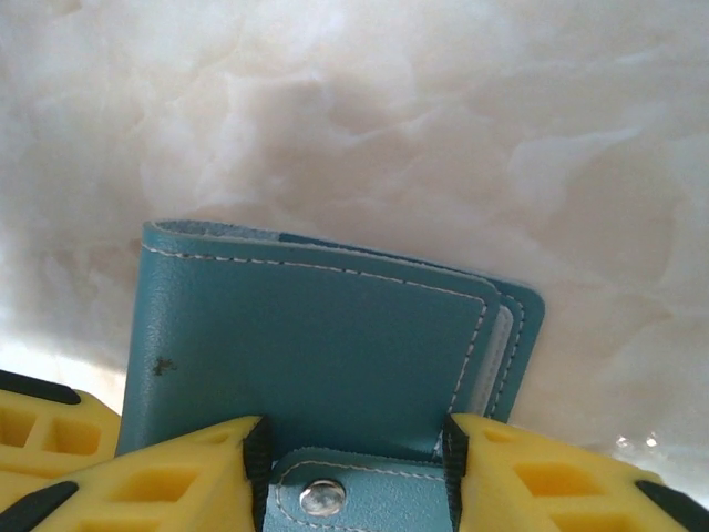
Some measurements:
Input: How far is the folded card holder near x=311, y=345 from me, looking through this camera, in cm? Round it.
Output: roughly 8 cm
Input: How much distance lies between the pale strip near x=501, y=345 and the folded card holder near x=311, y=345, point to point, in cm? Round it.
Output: roughly 4 cm
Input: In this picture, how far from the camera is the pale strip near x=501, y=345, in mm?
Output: roughly 89 mm
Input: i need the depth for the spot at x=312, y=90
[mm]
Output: roughly 98 mm
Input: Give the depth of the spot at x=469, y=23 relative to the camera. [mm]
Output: roughly 83 mm
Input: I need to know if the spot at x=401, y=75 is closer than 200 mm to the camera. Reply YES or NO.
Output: YES
